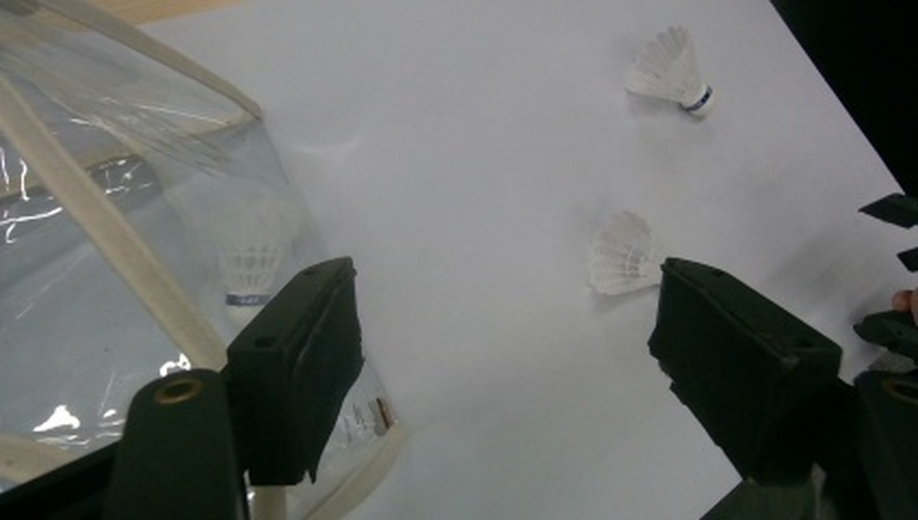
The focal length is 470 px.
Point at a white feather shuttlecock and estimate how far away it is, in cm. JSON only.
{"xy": [626, 252], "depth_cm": 38.1}
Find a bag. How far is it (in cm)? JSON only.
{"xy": [156, 232], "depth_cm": 29.9}
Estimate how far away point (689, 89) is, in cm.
41.2
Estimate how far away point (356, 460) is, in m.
0.288
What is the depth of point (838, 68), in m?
0.514
